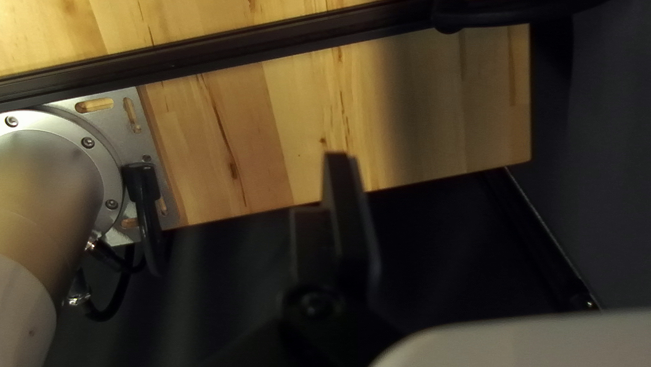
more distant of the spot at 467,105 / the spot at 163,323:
the spot at 163,323
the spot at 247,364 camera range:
9.8 centimetres
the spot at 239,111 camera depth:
48.4 centimetres
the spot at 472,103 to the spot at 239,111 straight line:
17.5 centimetres
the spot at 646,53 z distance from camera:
49.9 centimetres
